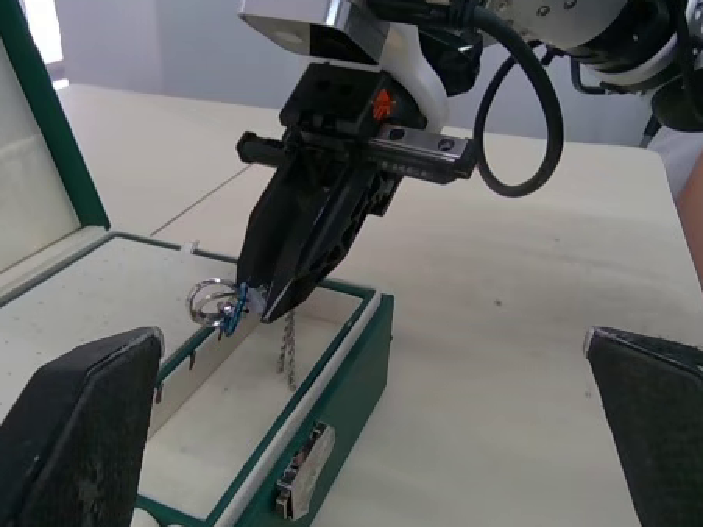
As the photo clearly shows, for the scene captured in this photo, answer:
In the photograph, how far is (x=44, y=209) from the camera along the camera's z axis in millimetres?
322

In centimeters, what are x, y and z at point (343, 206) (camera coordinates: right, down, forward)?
(-0.3, -2.2, 23.5)

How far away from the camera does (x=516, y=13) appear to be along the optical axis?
295 mm

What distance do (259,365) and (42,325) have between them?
9.6 cm

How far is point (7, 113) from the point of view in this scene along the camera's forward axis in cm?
30.3

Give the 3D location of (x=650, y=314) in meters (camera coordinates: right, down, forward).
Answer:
(0.185, 0.031, 0.386)

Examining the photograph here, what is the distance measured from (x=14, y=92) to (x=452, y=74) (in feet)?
0.721

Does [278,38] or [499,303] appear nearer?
[278,38]

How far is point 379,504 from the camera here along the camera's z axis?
251 millimetres

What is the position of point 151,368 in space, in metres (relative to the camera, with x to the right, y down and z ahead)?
(-0.032, 0.017, 0.095)

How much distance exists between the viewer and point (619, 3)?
28.5cm

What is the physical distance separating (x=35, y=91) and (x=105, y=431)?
0.295m

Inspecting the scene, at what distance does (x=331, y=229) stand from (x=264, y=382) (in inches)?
2.57

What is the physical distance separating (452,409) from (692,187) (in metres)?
0.686

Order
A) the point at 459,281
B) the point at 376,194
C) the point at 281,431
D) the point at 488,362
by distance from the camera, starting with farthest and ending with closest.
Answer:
the point at 459,281, the point at 488,362, the point at 376,194, the point at 281,431

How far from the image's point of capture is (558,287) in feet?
1.352

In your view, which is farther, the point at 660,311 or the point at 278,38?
the point at 660,311

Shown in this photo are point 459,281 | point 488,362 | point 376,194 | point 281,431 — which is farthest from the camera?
point 459,281

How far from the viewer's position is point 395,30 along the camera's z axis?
0.227 metres

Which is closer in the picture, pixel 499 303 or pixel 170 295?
pixel 170 295

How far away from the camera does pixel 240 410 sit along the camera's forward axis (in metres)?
0.226

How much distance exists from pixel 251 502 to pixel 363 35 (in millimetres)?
156

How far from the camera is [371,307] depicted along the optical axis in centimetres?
26.4
